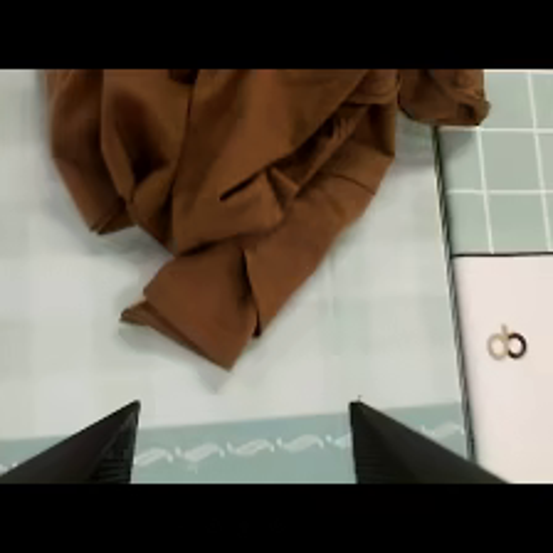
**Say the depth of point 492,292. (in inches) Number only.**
17.6

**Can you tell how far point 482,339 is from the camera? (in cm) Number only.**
43.8

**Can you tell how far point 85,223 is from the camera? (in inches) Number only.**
16.0

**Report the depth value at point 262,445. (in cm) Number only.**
40.4

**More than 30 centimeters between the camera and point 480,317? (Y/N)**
Y

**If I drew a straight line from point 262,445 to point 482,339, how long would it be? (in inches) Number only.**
7.5

